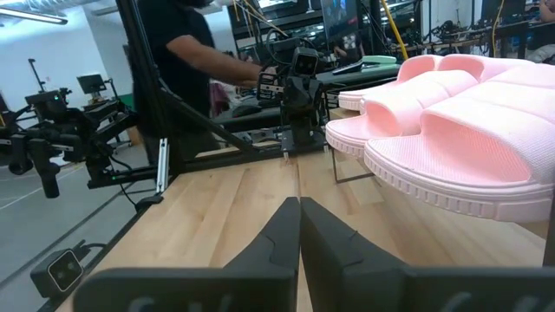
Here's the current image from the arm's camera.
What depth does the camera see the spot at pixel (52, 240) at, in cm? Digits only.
244.1

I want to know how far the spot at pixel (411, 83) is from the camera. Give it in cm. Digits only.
25.5

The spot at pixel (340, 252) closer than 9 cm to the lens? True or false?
true

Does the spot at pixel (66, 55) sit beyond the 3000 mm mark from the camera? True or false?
true

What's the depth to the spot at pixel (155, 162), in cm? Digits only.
84.6

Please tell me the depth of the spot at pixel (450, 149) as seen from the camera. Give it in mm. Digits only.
180

